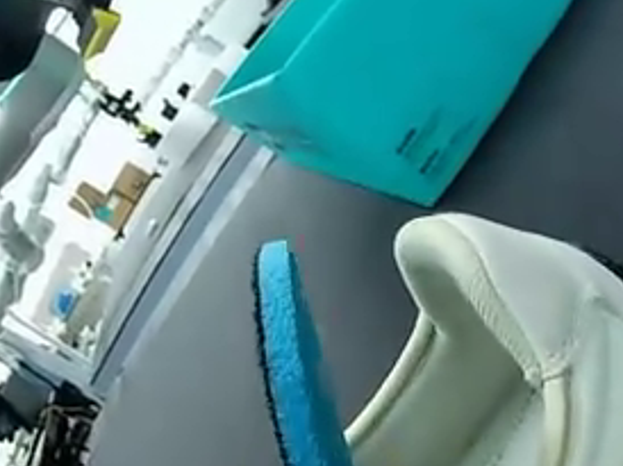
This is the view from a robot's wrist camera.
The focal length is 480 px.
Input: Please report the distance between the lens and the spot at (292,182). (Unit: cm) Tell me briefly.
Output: The spot at (292,182) sits about 61.1 cm away.
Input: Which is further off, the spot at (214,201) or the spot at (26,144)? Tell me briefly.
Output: My answer is the spot at (214,201).
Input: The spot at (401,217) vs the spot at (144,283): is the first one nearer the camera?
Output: yes
